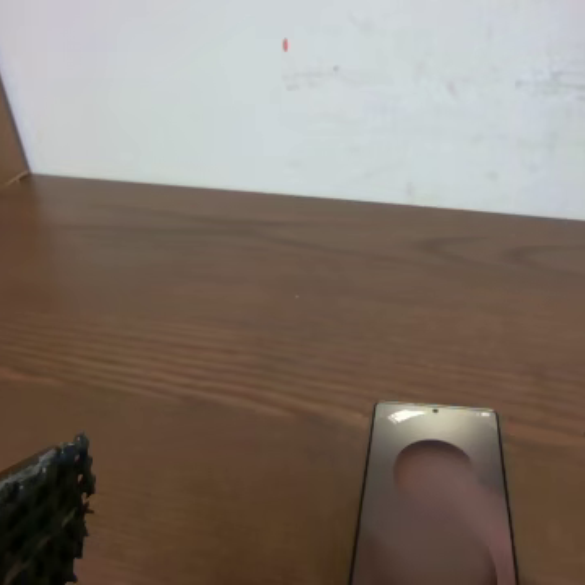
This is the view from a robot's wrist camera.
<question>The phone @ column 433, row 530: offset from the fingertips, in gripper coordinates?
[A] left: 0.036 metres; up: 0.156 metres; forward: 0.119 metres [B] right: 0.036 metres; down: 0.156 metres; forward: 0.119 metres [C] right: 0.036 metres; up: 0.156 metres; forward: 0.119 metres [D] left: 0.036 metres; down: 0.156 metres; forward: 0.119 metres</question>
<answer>B</answer>
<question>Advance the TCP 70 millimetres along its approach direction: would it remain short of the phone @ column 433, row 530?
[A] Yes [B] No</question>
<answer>A</answer>
